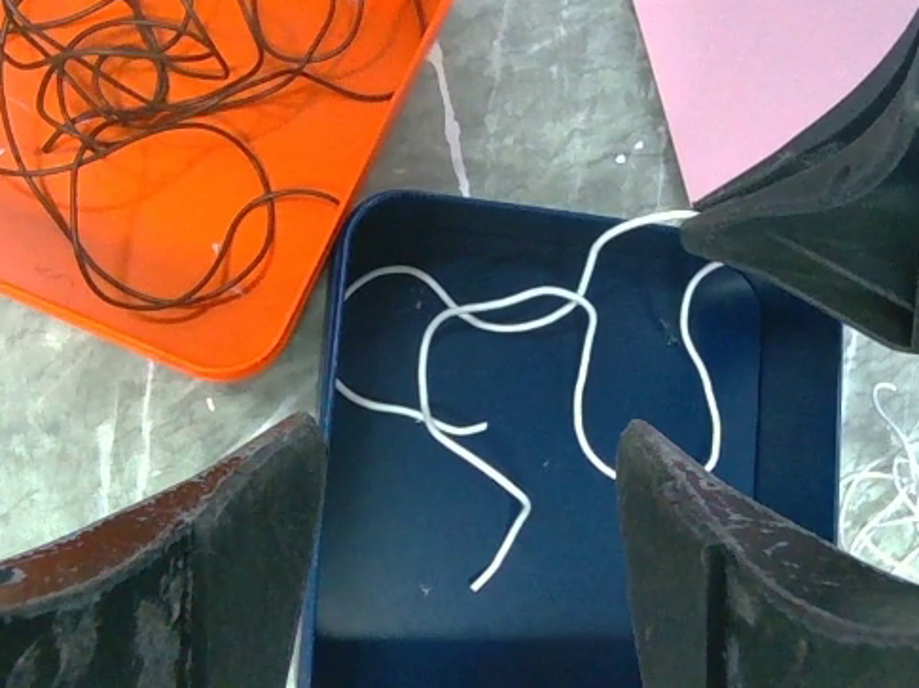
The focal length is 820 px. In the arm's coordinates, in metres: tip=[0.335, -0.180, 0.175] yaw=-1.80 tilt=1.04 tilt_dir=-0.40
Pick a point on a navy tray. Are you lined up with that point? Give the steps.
Navy tray: pixel (461, 683)
Spot straight below the gripper: (365, 433)
Error right in the image: about 0.039 m
Error up in the image: about -0.094 m
Image right, in the arm's axes = (cos(yaw), sin(yaw)) = (cos(-1.80), sin(-1.80)) = (-0.227, -0.974)
Image up, in the arm's axes = (-sin(yaw), cos(yaw)) = (0.974, -0.227)
Move = error right * image right + error up * image up = 0.039 * (-0.227, -0.974) + (-0.094) * (0.974, -0.227) = (-0.100, -0.017) m
Target = tip + move = (0.335, -0.180) + (-0.100, -0.017) = (0.235, -0.197) m
Distance to move = sqrt((-0.100)^2 + (-0.017)^2) = 0.101 m
Lined up (within 0.02 m)? 0.101 >= 0.02, so no
